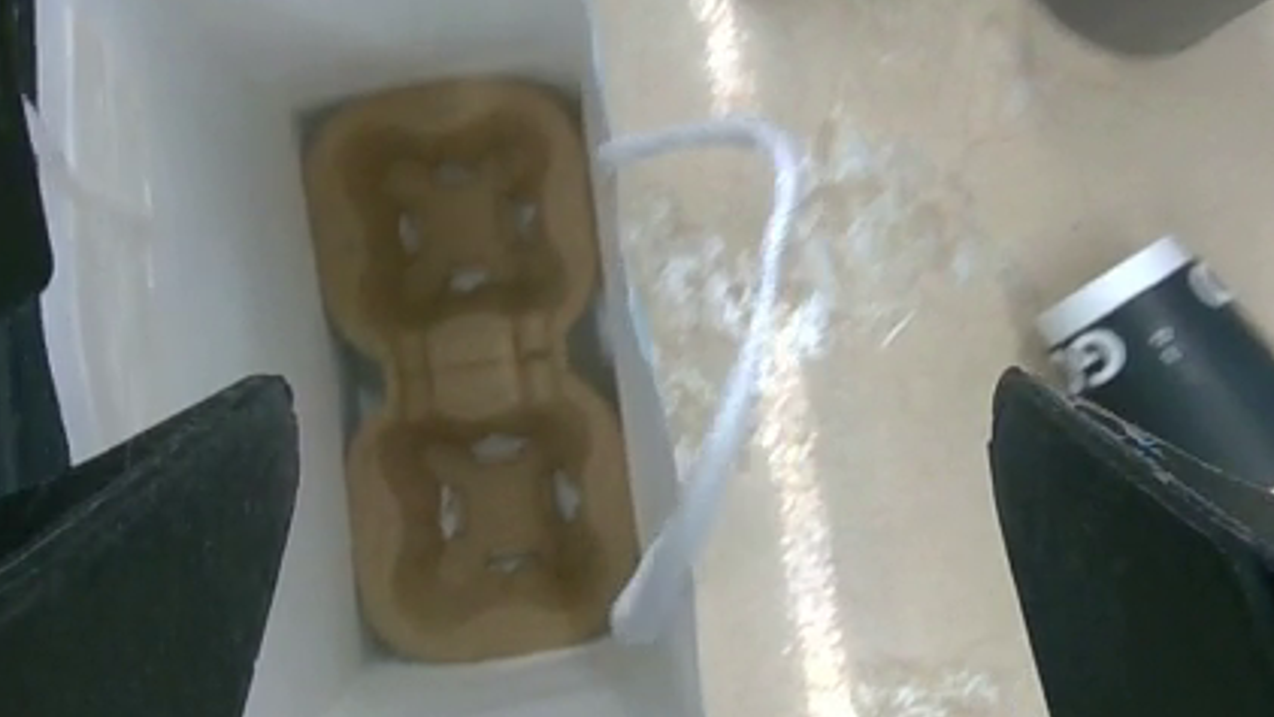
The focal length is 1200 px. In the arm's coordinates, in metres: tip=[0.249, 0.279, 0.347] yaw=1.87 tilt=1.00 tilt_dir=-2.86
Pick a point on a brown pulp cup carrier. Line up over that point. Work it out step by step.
Brown pulp cup carrier: pixel (491, 512)
Where the gripper would land: (631, 405)
Gap right in the picture ≈ -0.055 m
Gap up in the picture ≈ -0.043 m
Picture right, in the arm's axes = (cos(yaw), sin(yaw)) = (cos(1.87), sin(1.87)) = (-0.295, 0.956)
Picture up, in the arm's axes = (-sin(yaw), cos(yaw)) = (-0.956, -0.295)
Move = gap right * picture right + gap up * picture up = -0.055 * (-0.295, 0.956) + (-0.043) * (-0.956, -0.295) = (0.057, -0.040) m
Goal = tip + move = (0.249, 0.279) + (0.057, -0.040) = (0.306, 0.239) m
Length of the move = sqrt(0.057^2 + (-0.040)^2) = 0.070 m
Lined up already (within 0.02 m)? 0.070 >= 0.02, so no
